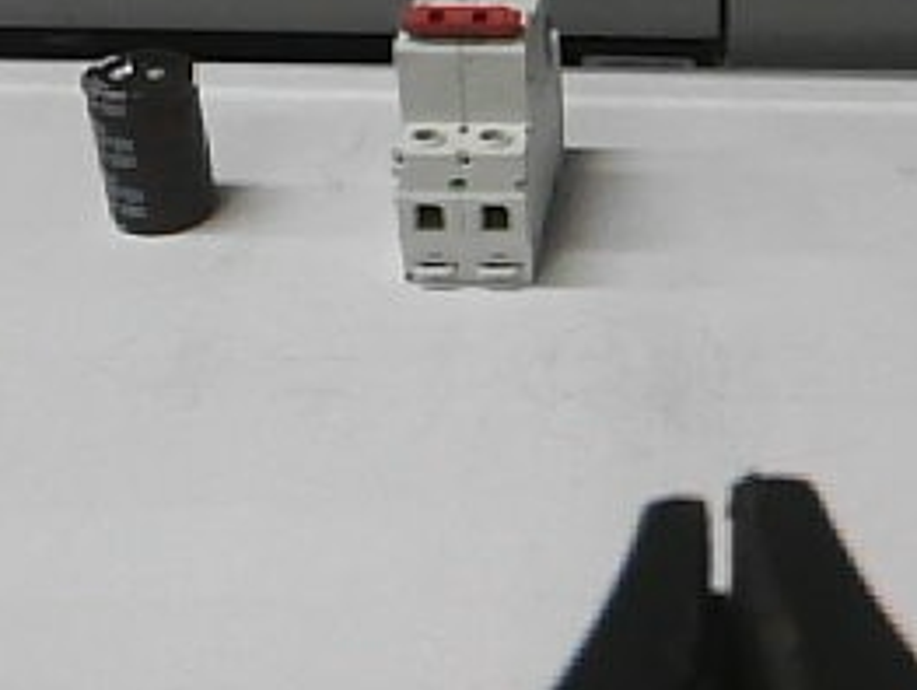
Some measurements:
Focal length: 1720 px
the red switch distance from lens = 456 mm
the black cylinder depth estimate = 479 mm
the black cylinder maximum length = 51 mm
